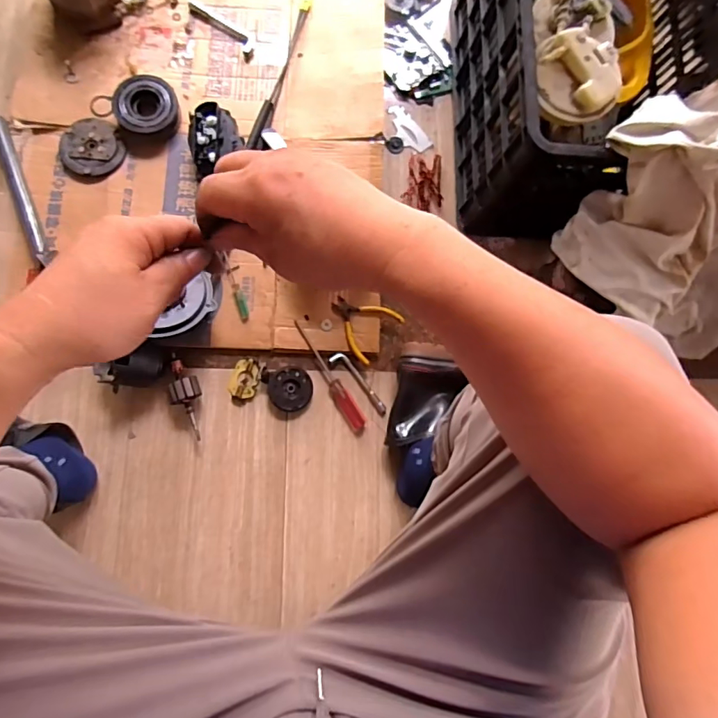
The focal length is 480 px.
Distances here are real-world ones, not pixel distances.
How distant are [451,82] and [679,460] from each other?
834mm

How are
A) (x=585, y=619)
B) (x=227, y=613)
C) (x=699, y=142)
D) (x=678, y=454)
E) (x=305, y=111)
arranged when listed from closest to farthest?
(x=678, y=454), (x=585, y=619), (x=699, y=142), (x=227, y=613), (x=305, y=111)

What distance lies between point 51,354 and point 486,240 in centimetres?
76.0

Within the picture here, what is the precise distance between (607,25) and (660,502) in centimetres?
70.1

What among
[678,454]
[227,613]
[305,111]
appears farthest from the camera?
[305,111]

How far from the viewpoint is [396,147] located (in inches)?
33.36

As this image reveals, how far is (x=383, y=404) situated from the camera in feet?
2.57

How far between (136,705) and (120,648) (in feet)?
0.12

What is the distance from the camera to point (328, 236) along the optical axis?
0.25m

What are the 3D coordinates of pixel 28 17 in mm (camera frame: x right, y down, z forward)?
(-605, -628, 799)

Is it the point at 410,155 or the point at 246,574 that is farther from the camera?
the point at 410,155

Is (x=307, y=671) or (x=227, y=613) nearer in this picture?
(x=307, y=671)

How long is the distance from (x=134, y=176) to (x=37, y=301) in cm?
65.2

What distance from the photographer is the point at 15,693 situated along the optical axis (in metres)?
0.29

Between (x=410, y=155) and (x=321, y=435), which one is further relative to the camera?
(x=410, y=155)

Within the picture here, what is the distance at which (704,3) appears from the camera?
726 millimetres

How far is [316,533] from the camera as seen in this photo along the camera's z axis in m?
0.75

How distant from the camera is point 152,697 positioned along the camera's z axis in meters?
0.34

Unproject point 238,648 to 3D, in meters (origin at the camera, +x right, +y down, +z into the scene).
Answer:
(-0.097, 0.225, 0.389)

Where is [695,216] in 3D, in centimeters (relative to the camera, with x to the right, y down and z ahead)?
(39.7, -17.2, 58.4)

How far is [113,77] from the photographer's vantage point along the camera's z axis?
2.637 feet

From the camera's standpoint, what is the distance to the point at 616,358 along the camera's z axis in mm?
260

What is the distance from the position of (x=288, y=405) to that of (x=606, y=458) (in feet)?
1.80
